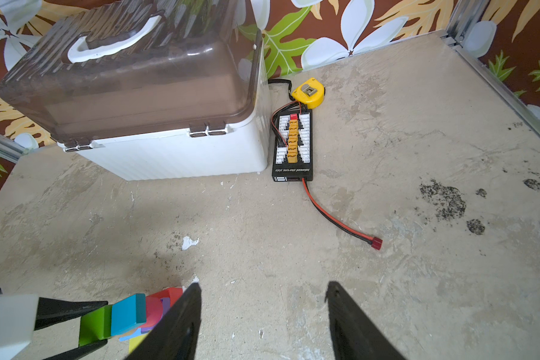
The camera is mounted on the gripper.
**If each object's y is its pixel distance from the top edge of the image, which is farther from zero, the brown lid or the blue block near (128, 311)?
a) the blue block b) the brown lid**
a

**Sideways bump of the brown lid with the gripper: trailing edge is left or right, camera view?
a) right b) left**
a

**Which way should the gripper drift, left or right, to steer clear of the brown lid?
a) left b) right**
b

